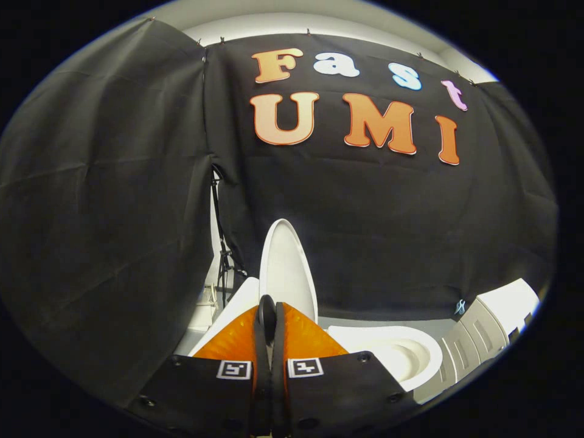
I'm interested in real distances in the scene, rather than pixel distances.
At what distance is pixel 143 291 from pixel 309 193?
1.024 metres

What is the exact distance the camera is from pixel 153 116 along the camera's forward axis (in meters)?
0.523

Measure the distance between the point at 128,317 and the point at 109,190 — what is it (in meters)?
0.629

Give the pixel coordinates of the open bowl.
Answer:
(398, 353)

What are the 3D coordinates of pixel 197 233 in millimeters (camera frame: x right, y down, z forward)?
(-568, 103, 1085)

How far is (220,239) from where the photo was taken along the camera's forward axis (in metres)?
1.317

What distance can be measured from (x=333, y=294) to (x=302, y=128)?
1234 millimetres

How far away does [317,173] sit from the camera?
3.285 feet

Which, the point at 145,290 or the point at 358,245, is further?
the point at 358,245

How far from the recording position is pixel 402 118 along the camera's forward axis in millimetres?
776

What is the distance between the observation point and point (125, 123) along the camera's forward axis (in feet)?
1.293

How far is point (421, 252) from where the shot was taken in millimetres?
1023

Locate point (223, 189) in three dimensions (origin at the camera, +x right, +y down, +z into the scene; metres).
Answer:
(-0.420, -0.212, 1.151)

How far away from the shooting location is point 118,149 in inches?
16.40

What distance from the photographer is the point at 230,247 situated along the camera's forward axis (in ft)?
4.366

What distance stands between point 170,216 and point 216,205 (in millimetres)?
405

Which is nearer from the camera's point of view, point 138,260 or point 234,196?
point 138,260
